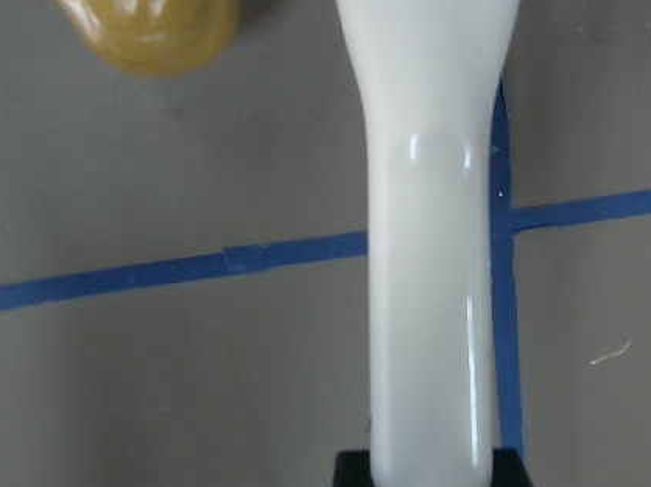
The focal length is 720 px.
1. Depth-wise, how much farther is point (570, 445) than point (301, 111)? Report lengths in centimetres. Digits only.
5.8
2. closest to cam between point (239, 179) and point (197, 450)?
point (239, 179)
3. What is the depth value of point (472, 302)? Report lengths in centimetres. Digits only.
11.6
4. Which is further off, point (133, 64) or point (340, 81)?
point (340, 81)
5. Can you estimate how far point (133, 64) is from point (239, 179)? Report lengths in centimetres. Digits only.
7.0
